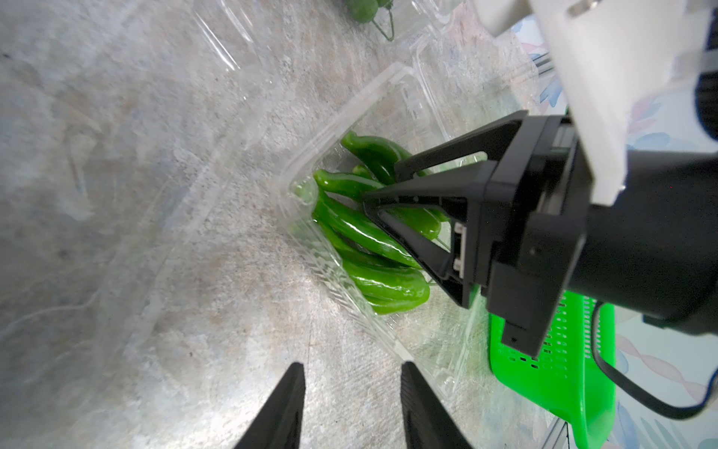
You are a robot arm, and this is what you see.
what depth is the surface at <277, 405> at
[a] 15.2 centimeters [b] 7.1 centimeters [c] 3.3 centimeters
[b] 7.1 centimeters
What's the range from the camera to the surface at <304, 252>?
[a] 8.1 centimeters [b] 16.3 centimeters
[b] 16.3 centimeters
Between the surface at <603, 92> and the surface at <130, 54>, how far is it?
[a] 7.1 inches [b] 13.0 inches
[a] 7.1 inches
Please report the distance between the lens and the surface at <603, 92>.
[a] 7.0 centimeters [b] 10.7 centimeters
[a] 7.0 centimeters
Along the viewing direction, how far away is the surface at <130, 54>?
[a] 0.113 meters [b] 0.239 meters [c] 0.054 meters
[a] 0.113 meters
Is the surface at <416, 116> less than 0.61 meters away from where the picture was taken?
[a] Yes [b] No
[a] Yes
